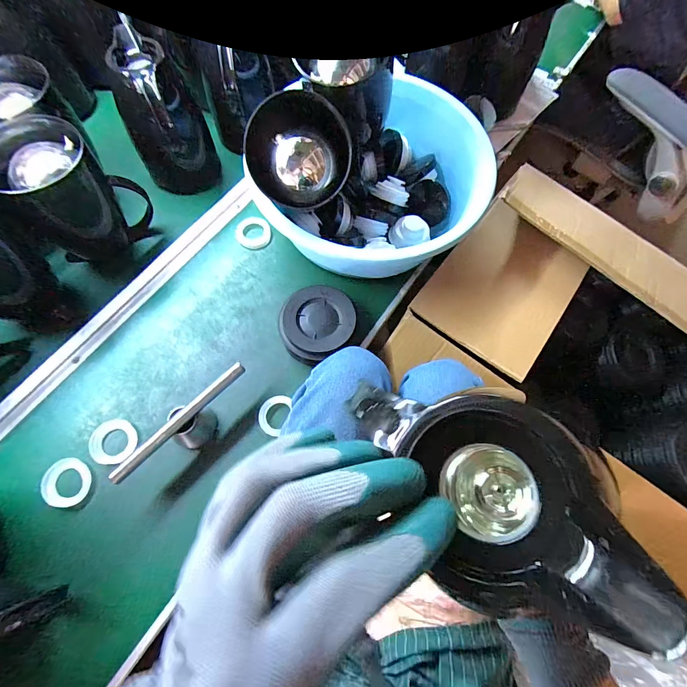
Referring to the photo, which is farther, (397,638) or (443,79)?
(443,79)

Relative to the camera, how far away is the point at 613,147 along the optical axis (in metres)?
1.062

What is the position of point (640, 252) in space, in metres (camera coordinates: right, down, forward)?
(0.523, -0.161, 0.631)

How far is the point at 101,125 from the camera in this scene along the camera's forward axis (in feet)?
2.322

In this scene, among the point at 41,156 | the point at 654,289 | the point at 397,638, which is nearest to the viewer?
the point at 397,638

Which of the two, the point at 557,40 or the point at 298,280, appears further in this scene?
the point at 557,40

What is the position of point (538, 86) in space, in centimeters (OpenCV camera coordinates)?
(43.9, -58.0, 80.7)

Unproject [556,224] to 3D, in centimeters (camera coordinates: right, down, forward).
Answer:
(35.4, -19.7, 59.5)

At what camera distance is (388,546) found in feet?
0.411

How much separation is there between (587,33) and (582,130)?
0.823 ft

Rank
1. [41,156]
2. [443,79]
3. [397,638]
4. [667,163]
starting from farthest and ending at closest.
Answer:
[667,163]
[443,79]
[41,156]
[397,638]

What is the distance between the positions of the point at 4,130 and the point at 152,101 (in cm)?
19.6

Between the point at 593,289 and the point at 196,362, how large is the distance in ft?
2.296

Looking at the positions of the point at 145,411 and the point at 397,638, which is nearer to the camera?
the point at 397,638

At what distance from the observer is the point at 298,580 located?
0.120 meters

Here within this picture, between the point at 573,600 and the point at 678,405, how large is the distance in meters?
0.481

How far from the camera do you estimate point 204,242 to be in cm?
64.2

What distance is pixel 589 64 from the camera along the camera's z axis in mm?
995

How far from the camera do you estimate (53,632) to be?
405 mm

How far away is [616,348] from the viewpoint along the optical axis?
24.76 inches

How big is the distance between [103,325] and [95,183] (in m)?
0.210

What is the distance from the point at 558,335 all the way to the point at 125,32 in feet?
2.774

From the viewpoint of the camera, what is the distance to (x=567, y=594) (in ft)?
0.906
